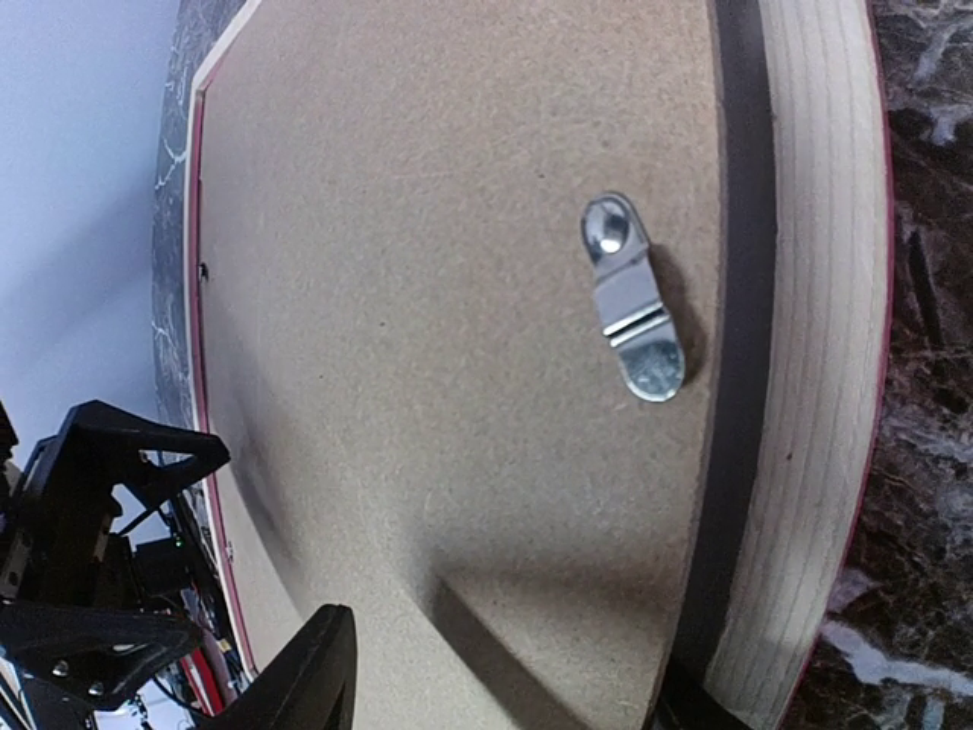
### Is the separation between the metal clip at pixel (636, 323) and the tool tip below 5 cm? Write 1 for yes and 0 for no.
0

